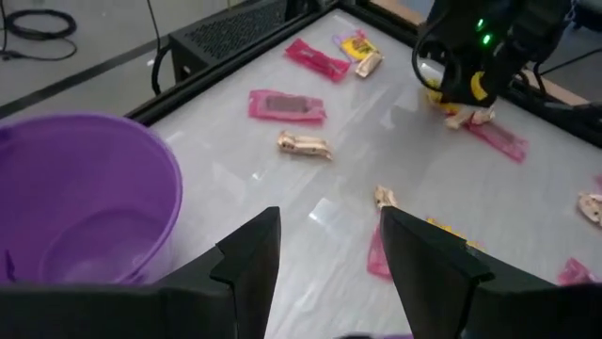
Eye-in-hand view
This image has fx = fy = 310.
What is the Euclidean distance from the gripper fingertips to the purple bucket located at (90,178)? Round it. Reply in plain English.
From the end effector fingertips to the purple bucket it is 25 cm.
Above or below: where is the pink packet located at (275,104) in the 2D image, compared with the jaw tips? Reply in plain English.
The pink packet located at (275,104) appears above the jaw tips in the 2D image.
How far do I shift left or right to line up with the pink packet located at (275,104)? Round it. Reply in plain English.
The lateral shift required before the jaws line up with the pink packet located at (275,104) is 5 cm to the left.
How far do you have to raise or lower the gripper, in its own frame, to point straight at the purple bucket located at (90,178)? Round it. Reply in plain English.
The up/down move of the end effector in its own frame that lines it up with the purple bucket located at (90,178) is 4 cm down.
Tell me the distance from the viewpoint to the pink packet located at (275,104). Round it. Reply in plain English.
Along the camera's viewing axis, the pink packet located at (275,104) is 44 cm out.
